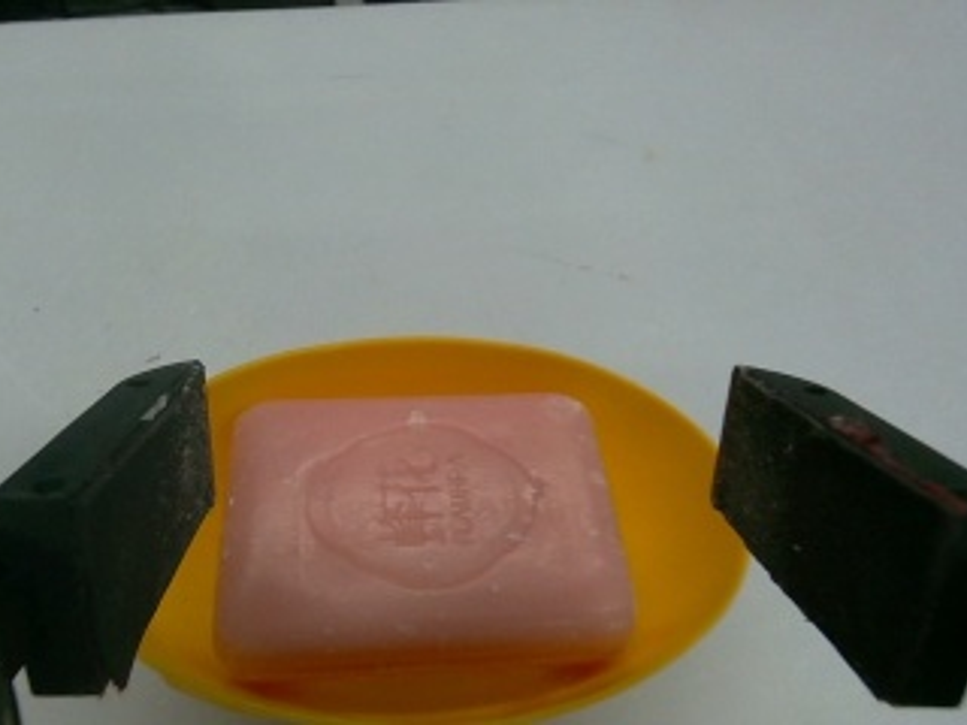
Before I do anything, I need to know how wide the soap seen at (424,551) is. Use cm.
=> 4.9 centimetres wide.
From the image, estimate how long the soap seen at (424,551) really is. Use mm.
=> I'd put the soap seen at (424,551) at 74 millimetres.
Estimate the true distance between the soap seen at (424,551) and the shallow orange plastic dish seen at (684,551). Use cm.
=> Best guess: 5.6 centimetres.
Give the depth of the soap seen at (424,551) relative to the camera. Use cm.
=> About 11.9 centimetres from the camera.
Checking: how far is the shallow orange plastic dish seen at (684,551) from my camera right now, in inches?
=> It's 5.2 inches away.
